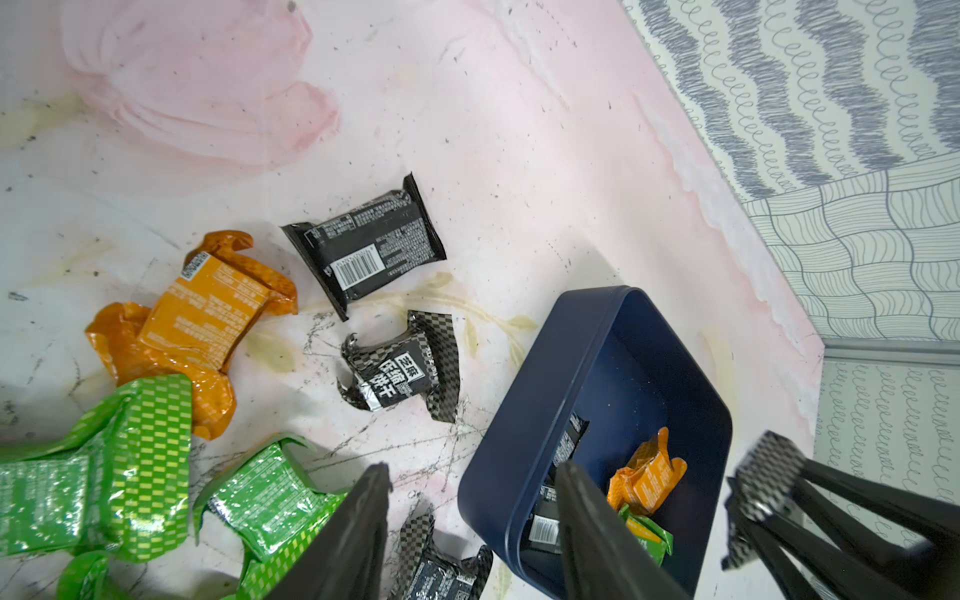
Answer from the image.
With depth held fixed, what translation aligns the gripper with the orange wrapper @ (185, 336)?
left by 0.121 m, up by 0.009 m
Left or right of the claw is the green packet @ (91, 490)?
left
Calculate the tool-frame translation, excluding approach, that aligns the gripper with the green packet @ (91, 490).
left by 0.146 m, down by 0.034 m
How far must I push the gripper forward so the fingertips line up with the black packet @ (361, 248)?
0.113 m
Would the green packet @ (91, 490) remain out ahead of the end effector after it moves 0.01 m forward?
yes
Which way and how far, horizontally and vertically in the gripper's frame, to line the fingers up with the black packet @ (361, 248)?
left by 0.061 m, up by 0.024 m
